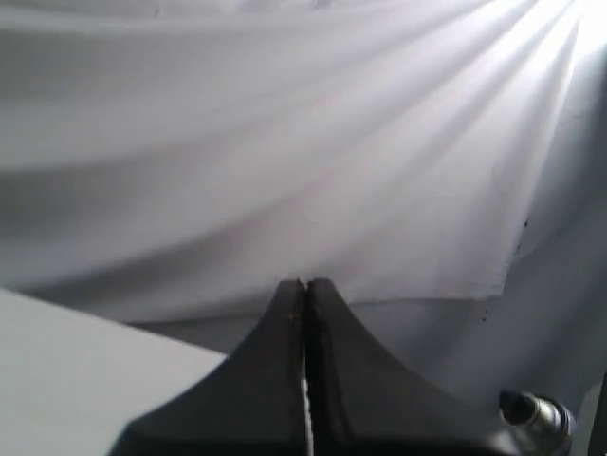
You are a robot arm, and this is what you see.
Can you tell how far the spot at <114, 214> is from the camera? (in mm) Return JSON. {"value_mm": 974}
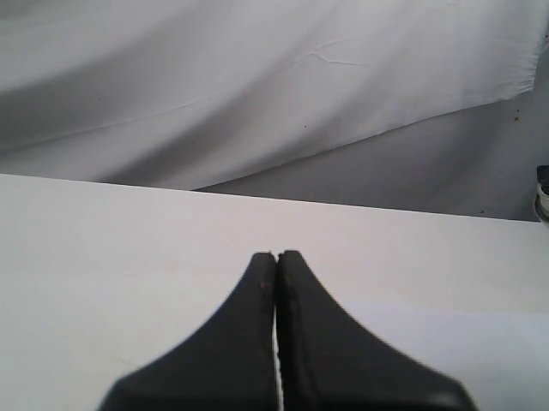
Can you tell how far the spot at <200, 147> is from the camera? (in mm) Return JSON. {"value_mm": 1030}
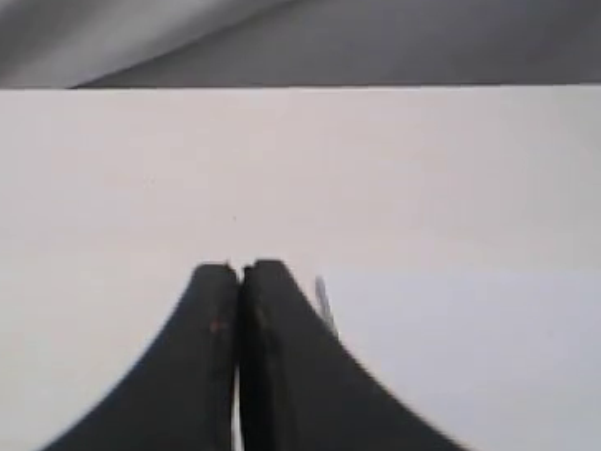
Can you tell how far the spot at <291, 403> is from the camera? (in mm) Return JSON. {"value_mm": 81}
